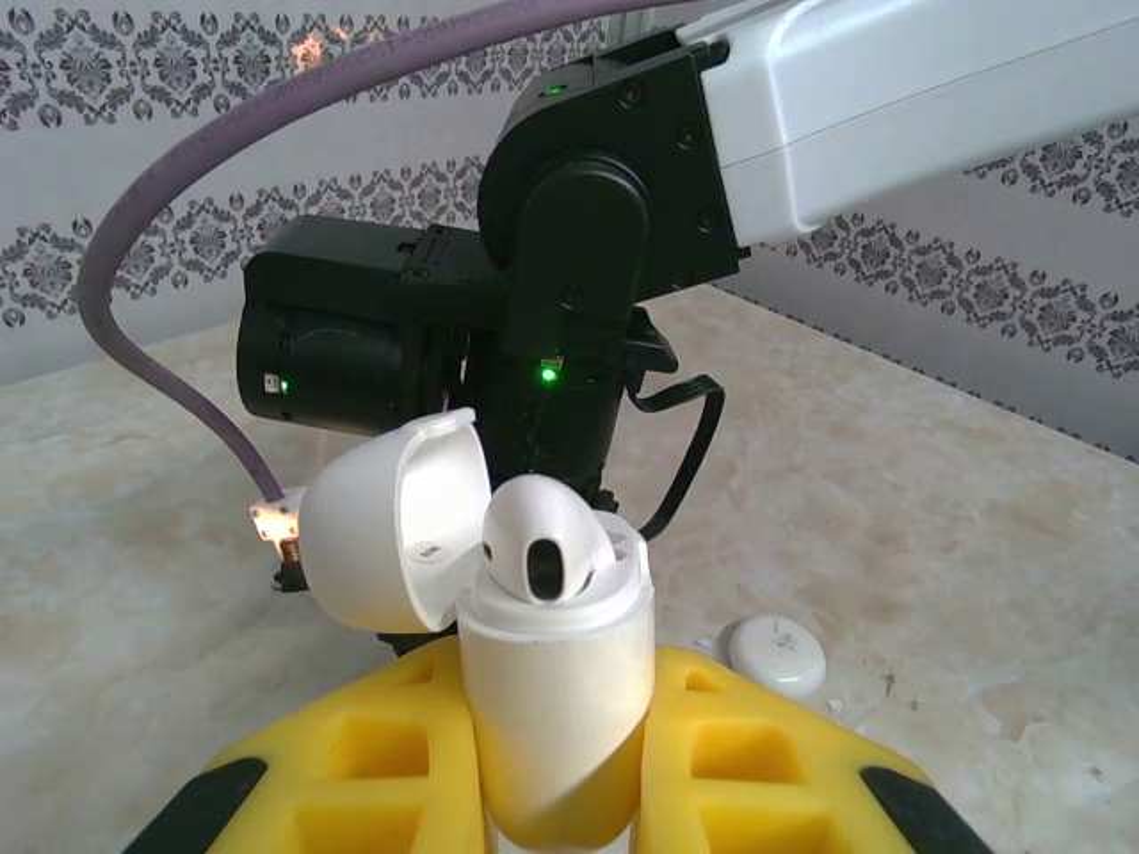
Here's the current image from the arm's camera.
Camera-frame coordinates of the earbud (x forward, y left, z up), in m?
[0.068, 0.001, -0.010]
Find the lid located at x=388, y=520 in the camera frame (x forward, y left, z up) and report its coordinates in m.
[0.066, 0.016, -0.008]
